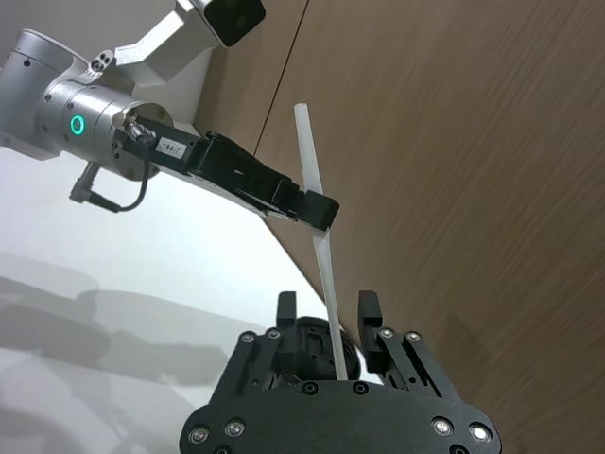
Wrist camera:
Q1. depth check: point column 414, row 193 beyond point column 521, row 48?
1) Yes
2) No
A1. 1) Yes

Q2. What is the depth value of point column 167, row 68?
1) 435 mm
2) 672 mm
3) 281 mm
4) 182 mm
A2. 3) 281 mm

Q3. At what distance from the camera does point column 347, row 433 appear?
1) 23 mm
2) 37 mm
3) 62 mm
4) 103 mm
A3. 4) 103 mm

